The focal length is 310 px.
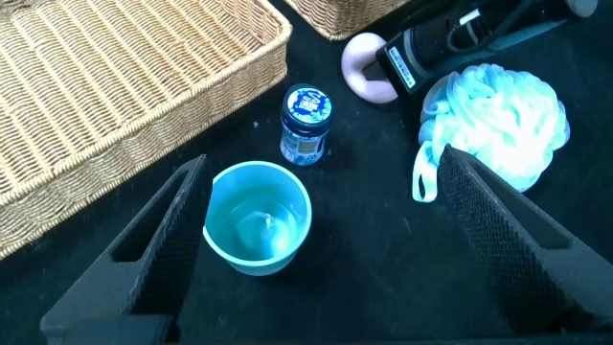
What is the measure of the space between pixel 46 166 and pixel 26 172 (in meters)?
0.018

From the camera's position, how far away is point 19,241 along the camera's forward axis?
0.910 feet

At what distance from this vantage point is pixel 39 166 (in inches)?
12.21

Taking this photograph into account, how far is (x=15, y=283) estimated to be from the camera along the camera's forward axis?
0.272m

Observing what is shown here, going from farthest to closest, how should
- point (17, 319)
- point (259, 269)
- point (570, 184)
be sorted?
point (570, 184)
point (17, 319)
point (259, 269)

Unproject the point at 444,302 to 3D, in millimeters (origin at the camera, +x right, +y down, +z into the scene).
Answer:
(138, 125, 293)

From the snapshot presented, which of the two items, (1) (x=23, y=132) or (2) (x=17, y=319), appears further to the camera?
(1) (x=23, y=132)

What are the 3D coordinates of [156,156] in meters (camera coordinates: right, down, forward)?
(-0.152, -0.016, 0.327)

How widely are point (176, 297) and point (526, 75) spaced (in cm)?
35.8

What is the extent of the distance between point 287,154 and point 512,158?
0.217m

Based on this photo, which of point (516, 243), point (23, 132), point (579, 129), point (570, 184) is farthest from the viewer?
point (579, 129)

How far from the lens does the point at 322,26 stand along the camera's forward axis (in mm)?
423

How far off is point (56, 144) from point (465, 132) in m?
0.415

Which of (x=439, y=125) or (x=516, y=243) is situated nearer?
(x=516, y=243)

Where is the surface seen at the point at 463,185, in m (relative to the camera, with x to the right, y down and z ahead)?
(0.054, 0.005, 0.103)

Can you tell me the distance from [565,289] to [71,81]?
454 millimetres

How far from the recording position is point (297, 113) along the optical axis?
279mm

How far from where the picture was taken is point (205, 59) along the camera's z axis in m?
0.389

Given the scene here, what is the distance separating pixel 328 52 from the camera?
42.1 cm

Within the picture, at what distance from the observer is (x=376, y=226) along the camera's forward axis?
320 mm

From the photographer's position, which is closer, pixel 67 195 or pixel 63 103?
pixel 67 195

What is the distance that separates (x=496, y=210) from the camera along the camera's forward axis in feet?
0.279

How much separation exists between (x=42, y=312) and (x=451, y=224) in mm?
393
